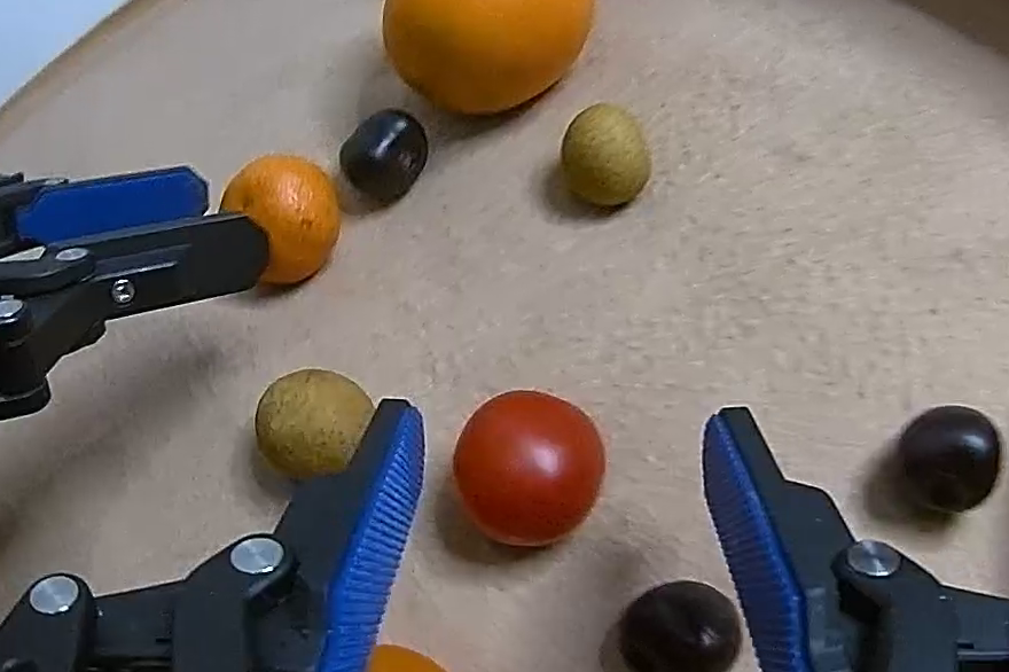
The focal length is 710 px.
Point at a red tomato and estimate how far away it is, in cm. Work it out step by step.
Pixel: (528, 452)
Edges: (455, 450), (599, 487)
Size in pixels = √((599 - 455)² + (487 - 450)²) = 149 px
Real size ≈ 3.0 cm
Distance = focal length · real size / size in pixels = 710 · 3.0 / 149 = 14.3 cm
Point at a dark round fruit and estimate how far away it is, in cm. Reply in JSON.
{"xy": [680, 633], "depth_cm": 11.4}
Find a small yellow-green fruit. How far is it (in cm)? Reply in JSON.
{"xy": [311, 416], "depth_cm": 14.6}
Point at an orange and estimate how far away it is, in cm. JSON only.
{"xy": [490, 2], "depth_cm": 19.0}
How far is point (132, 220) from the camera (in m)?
0.181
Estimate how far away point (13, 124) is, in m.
0.278
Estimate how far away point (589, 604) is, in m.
0.135
